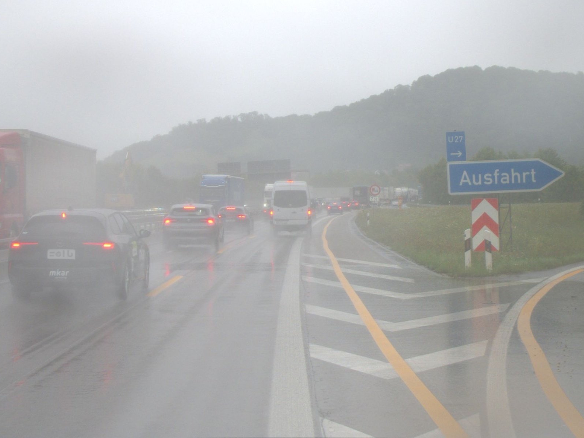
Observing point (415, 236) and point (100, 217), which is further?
point (415, 236)

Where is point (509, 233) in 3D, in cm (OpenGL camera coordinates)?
(495, -31, -2846)

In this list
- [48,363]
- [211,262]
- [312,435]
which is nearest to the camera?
[312,435]

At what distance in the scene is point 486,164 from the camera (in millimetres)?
36733

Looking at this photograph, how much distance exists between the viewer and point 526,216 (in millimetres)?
28380

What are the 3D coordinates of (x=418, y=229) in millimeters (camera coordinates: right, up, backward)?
(2899, -233, -28718)

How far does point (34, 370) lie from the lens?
57.9 ft

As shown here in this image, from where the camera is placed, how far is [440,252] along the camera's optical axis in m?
28.7

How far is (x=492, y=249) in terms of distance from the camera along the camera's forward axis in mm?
28491

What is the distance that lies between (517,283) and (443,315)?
183 centimetres

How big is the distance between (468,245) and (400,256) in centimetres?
156

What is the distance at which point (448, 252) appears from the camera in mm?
28582

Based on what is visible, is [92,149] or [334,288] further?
[334,288]

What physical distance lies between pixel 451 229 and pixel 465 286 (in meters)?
1.33

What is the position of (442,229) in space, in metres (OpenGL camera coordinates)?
(3.47, -0.23, -28.71)

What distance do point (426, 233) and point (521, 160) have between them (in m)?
9.04

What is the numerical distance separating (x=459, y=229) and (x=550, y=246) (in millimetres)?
2079

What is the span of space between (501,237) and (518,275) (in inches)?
36.2

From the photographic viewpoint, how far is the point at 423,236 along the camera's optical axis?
94.2 feet

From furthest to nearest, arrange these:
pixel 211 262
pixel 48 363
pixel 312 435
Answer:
1. pixel 211 262
2. pixel 48 363
3. pixel 312 435

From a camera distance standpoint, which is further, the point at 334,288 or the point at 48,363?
the point at 334,288

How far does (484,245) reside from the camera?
93.6 ft

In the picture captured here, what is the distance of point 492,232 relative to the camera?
2849cm
